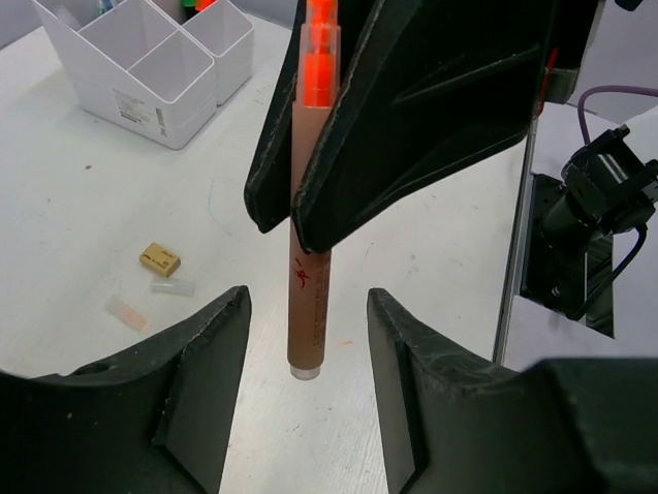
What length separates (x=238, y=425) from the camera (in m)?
0.336

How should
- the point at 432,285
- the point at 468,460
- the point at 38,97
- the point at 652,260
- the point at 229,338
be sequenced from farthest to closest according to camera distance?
the point at 652,260 → the point at 38,97 → the point at 432,285 → the point at 229,338 → the point at 468,460

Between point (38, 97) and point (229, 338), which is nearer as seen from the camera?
point (229, 338)

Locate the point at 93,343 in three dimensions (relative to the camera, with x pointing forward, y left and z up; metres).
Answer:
(0.349, 0.207, -0.085)

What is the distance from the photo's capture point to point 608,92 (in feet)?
2.071

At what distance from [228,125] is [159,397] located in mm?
493

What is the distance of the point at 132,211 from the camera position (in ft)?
1.401

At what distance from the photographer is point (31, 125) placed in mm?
464

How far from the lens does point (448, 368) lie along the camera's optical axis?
7.5cm

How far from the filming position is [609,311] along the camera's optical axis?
1.548 ft

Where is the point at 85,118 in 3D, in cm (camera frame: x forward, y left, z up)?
(48.4, 29.6, 15.6)

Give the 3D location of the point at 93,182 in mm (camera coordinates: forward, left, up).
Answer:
(438, 259, 71)

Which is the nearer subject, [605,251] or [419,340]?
[419,340]

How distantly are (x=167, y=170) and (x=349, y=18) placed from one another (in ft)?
1.363

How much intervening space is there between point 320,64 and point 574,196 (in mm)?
423

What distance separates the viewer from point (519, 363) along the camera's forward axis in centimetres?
40.9

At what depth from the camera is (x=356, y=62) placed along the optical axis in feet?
0.282

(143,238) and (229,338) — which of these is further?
(143,238)

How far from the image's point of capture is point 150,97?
0.421 m

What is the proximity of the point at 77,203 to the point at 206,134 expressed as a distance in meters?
0.168

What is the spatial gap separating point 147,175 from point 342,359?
0.297m

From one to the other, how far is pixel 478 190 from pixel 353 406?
32.6 cm

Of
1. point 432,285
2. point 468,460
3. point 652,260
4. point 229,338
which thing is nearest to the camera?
point 468,460
